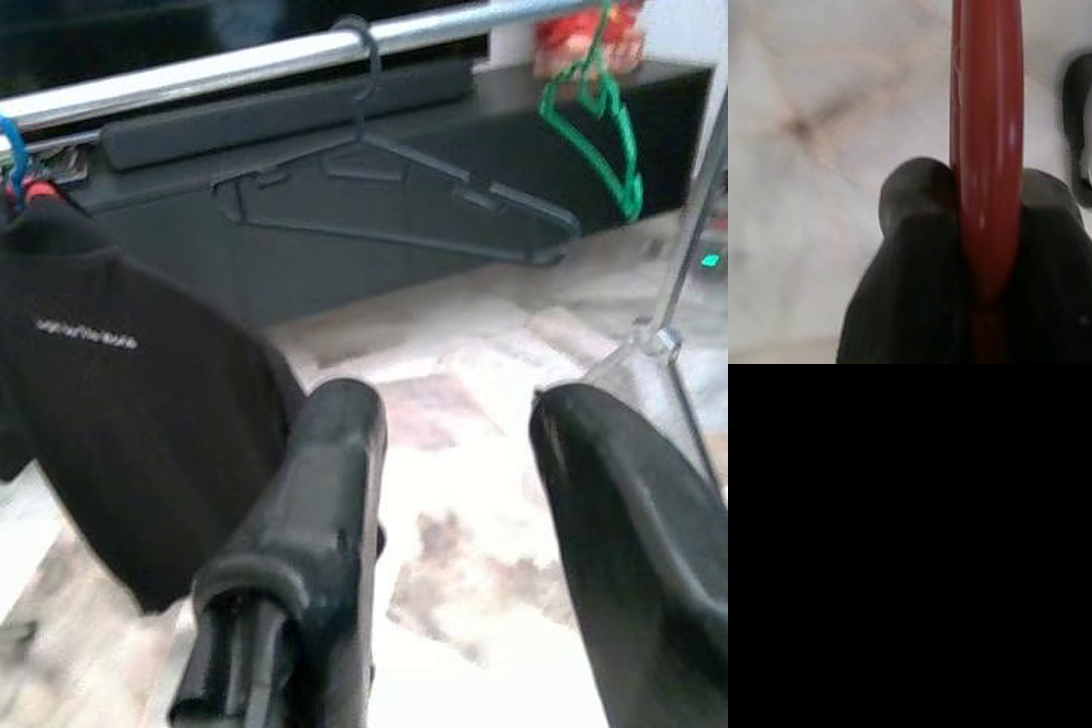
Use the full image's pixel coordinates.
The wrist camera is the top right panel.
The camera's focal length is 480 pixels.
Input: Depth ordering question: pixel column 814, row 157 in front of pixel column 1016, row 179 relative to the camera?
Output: No
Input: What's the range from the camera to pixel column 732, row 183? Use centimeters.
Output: 69.9
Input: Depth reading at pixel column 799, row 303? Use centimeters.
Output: 74.1
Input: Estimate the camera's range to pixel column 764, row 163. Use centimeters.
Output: 67.5
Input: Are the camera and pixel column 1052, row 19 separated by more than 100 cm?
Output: No
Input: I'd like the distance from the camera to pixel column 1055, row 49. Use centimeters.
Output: 55.9
